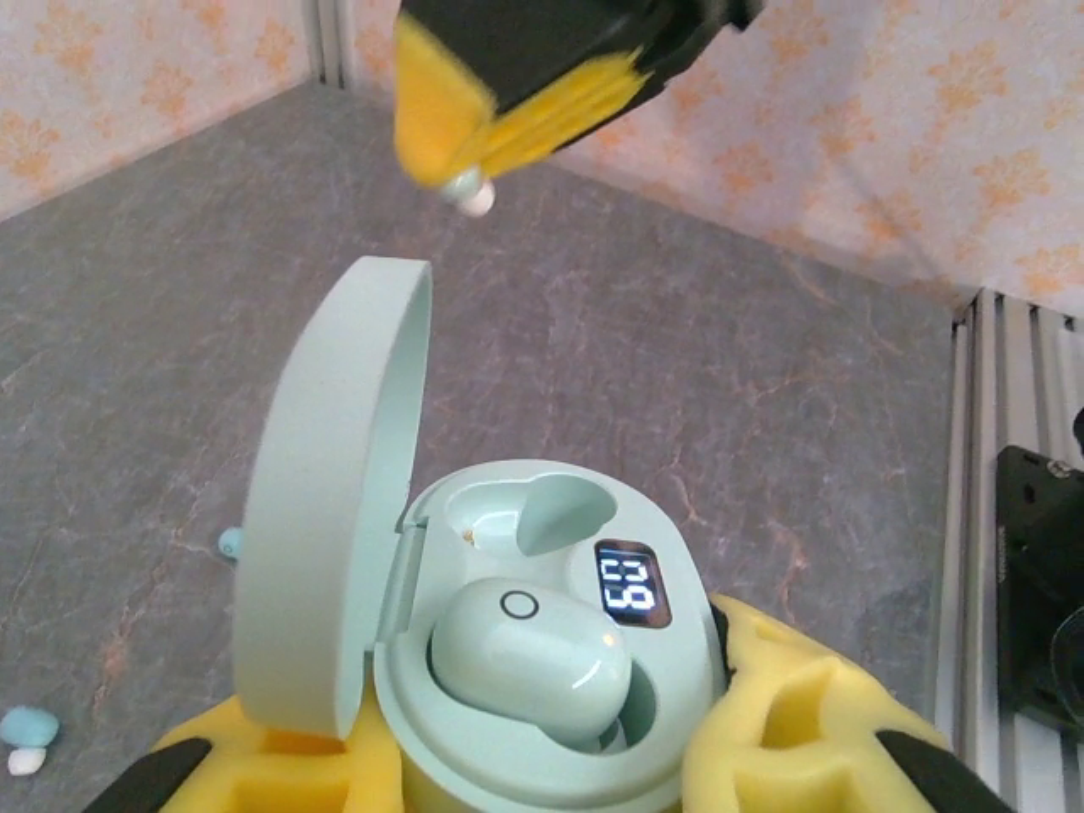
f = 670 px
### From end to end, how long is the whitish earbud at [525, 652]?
Based on the photo, the length of the whitish earbud at [525, 652] is estimated at 0.8 in.

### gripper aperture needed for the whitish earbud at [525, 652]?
The physical width of the whitish earbud at [525, 652] comes out to 0.5 in.

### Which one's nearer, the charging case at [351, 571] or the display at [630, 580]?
Between the charging case at [351, 571] and the display at [630, 580], the one that comes first in depth is the charging case.

